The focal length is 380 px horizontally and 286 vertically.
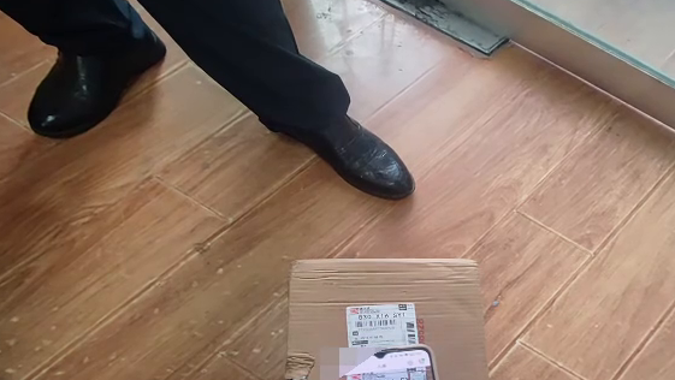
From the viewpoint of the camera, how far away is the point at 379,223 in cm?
55.5

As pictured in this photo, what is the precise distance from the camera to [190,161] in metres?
0.626

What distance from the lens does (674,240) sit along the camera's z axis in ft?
1.694

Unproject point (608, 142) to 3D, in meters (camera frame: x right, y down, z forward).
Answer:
(0.449, -0.106, 0.614)

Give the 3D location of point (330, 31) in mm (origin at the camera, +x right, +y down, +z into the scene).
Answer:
(-4, -342, 756)

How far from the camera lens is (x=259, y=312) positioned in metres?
0.495

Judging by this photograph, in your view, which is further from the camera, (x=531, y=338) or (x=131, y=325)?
(x=131, y=325)

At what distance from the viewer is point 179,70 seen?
71.6 centimetres

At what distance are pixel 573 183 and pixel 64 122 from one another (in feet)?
2.513

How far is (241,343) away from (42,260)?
0.309 metres

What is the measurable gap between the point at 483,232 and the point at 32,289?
24.73 inches

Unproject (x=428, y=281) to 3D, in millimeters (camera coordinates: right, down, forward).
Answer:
(102, 135, 401)

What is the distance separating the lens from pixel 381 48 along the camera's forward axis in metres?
0.726

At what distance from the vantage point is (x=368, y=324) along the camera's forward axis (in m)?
0.378

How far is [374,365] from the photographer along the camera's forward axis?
228 mm

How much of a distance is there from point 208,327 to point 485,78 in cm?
67.5

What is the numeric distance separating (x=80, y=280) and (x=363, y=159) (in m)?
0.444

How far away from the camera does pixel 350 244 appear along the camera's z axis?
1.764 feet

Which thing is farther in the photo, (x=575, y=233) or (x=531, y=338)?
(x=575, y=233)

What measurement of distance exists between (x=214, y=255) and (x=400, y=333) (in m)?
0.304
